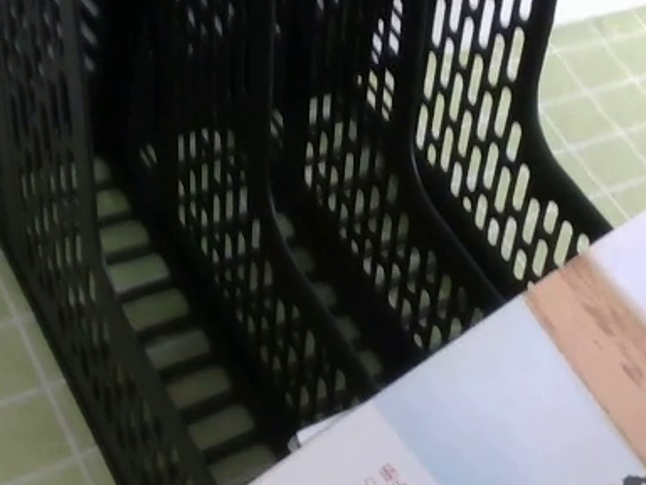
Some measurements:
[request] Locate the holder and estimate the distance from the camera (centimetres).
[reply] (238, 118), 50 cm
